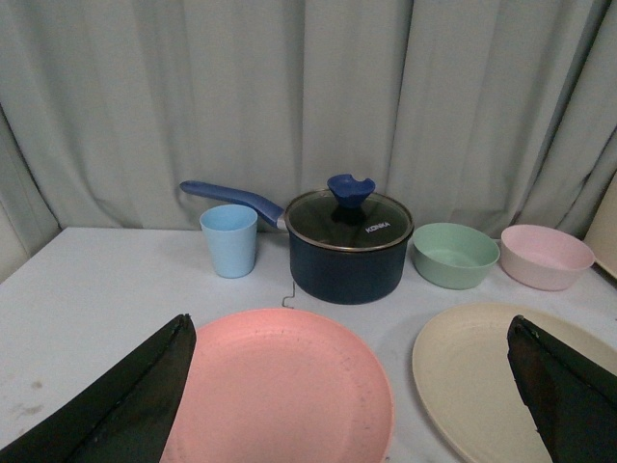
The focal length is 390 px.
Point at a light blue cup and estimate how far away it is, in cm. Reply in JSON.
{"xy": [226, 255], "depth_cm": 51.8}
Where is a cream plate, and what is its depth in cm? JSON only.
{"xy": [459, 378], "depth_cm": 39.7}
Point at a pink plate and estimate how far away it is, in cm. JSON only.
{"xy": [285, 388], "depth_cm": 38.4}
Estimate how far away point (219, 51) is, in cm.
47.3
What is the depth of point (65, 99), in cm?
52.1
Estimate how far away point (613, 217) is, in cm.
55.5
